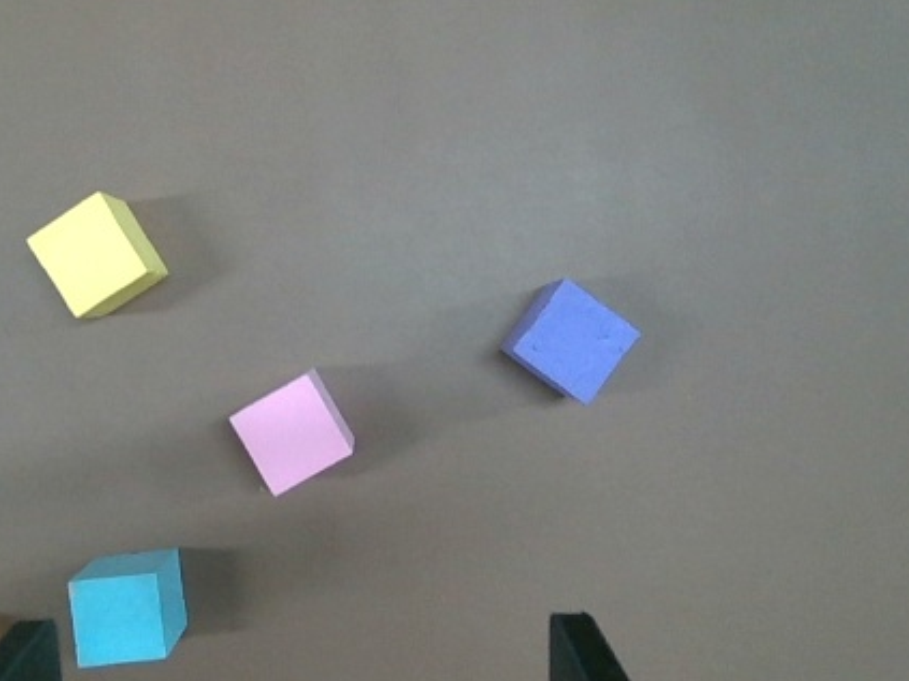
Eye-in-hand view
* **finger-to-yellow cube gap:** 0.43 m
* **measured fingertip distance to the pink block at (293, 432):** 0.38 m
